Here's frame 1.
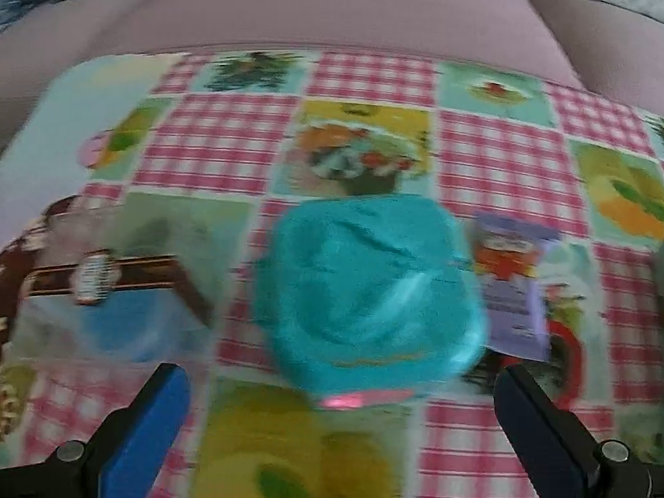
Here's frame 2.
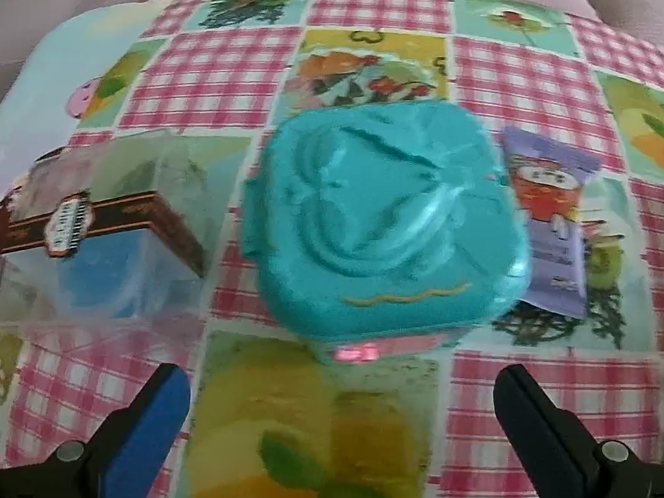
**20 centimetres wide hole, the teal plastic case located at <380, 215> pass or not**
Yes.

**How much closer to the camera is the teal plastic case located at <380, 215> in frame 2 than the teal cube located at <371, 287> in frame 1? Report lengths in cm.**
3.4 centimetres.

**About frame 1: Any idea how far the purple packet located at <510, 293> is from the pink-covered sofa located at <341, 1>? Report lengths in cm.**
48.6 centimetres.

